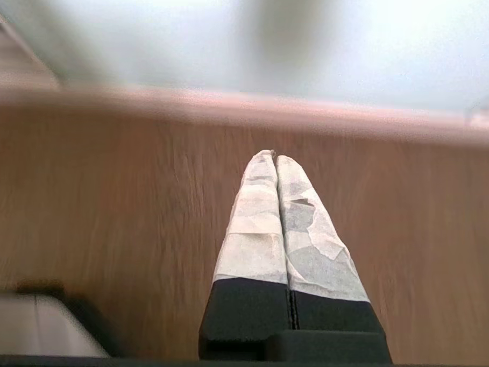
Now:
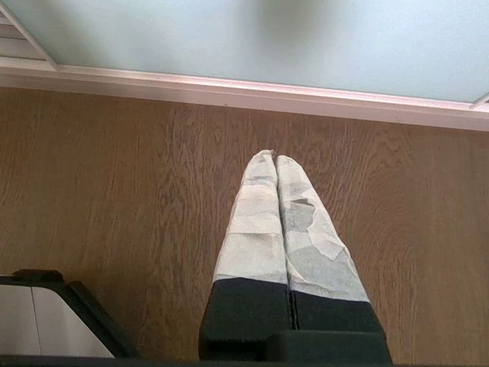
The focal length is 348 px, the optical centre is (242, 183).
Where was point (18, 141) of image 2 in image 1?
[21, 154]
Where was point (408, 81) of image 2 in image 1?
[404, 94]
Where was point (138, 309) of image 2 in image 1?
[139, 320]
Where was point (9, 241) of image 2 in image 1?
[12, 253]
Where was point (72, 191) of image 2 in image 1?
[75, 203]
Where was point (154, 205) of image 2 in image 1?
[155, 217]
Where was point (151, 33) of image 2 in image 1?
[153, 49]
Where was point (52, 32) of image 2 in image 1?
[56, 48]
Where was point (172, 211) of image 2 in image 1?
[173, 222]
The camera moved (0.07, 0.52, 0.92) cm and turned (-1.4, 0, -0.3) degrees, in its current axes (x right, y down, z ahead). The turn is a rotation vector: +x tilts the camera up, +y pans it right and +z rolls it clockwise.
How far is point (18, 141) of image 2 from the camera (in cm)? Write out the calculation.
In image 1: (21, 154)
Lens distortion: small
With the camera's turn undone = (21, 154) rotated by (1.4, 0, 0.3) degrees = (21, 144)
Parallax in x = 21 - 18 = 3 px, too small to triangulate
Depth ≈ 69.7 cm
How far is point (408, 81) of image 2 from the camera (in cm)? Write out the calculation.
In image 1: (404, 94)
Lens distortion: small
With the camera's turn undone = (404, 94) rotated by (1.4, 0, 0.3) degrees = (406, 86)
Parallax in y = 86 - 81 = 5 px, too small to triangulate
Depth ≈ 60.0 cm
